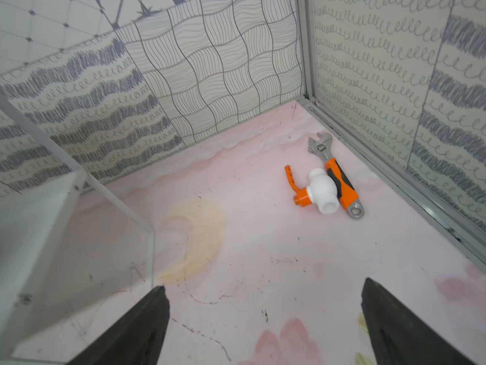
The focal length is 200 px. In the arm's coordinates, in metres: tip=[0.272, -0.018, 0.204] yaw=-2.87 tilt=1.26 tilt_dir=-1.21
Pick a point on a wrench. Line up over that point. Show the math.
Wrench: at (337, 171)
Spot straight below the gripper: (307, 354)
Gap right in the picture ~ 0.085 m
Gap up in the picture ~ 0.232 m
Picture right, in the arm's axes = (cos(yaw), sin(yaw)) = (cos(-2.87), sin(-2.87)) = (-0.963, -0.268)
Picture up, in the arm's axes = (-sin(yaw), cos(yaw)) = (0.268, -0.963)
Move = gap right * picture right + gap up * picture up = 0.085 * (-0.963, -0.268) + 0.232 * (0.268, -0.963) = (-0.020, -0.246) m
Target = tip + move = (0.272, -0.018) + (-0.020, -0.246) = (0.252, -0.264) m
Distance to move = sqrt((-0.020)**2 + (-0.246)**2) = 0.247 m
Lined up before moving (within 0.02 m)? 0.247 >= 0.02, so no
